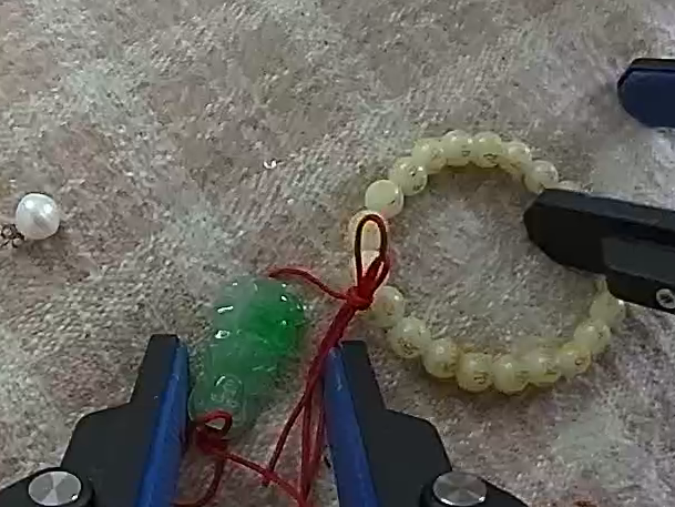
With pixel x growing to the right, is the x of the green pendant minus the x of the loose pearl earring negative or positive?
A: negative B: positive
B
Between the green pendant and the loose pearl earring, which has the smaller pixel column number, counting from the image's left edge: the loose pearl earring or the green pendant?
A: the green pendant B: the loose pearl earring
B
